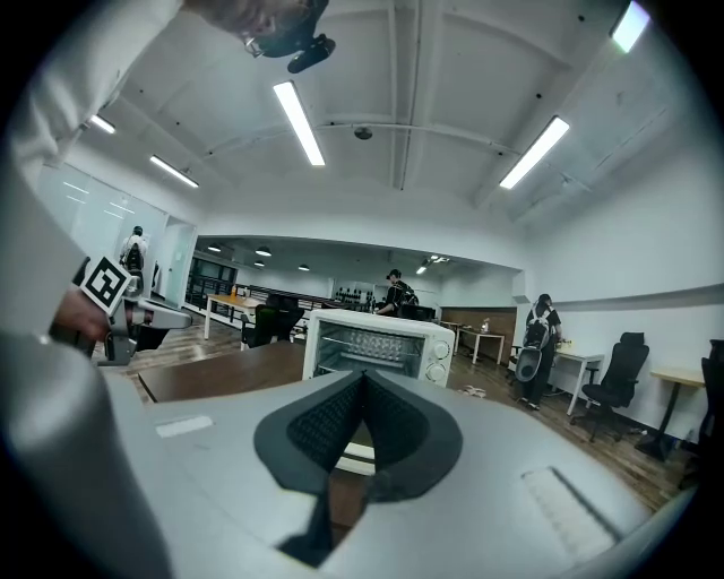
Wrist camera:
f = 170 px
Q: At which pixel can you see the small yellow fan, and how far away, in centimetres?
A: I can't spot any small yellow fan.
